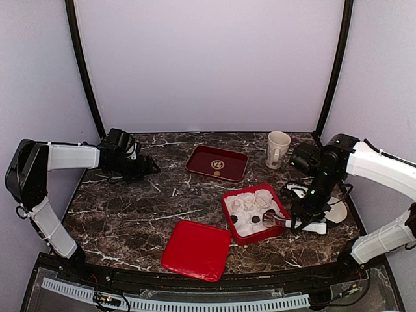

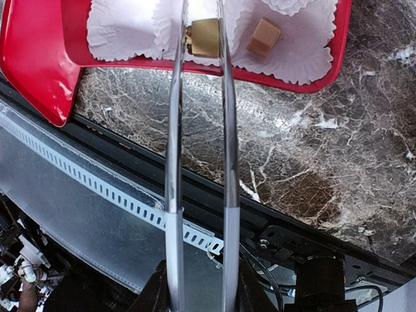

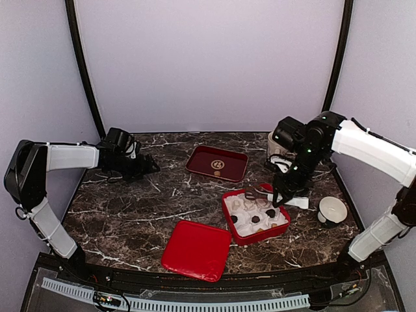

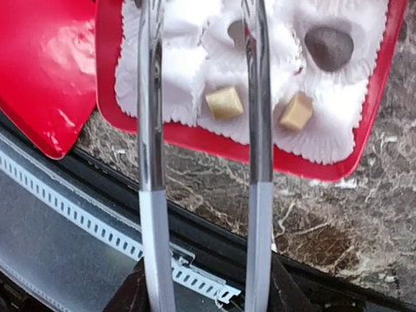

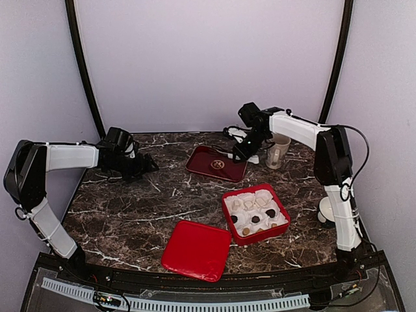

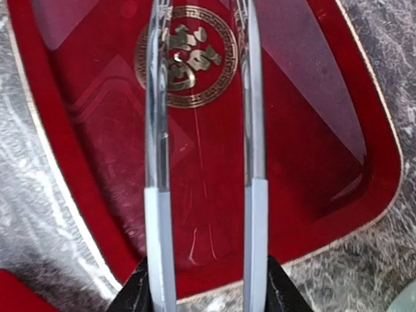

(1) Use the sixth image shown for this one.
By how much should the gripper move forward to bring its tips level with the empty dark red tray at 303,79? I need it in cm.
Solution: 8.4 cm along the approach axis.
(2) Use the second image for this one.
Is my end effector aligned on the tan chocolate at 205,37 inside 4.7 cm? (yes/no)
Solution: no
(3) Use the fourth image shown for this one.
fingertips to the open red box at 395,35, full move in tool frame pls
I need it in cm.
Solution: It's 10.4 cm right, 6.6 cm up and 8.6 cm forward.
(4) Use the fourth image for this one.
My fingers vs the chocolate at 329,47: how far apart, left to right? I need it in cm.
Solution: For the chocolate at 329,47: 8.1 cm right.
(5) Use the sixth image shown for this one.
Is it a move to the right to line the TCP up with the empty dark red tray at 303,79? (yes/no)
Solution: yes
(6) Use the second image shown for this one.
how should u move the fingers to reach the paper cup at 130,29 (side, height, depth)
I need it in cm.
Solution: 6.3 cm left, 11.5 cm up and 13.3 cm forward, gripper frame.
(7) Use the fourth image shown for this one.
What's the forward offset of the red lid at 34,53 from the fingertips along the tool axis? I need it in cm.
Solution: Looks like 21.5 cm.
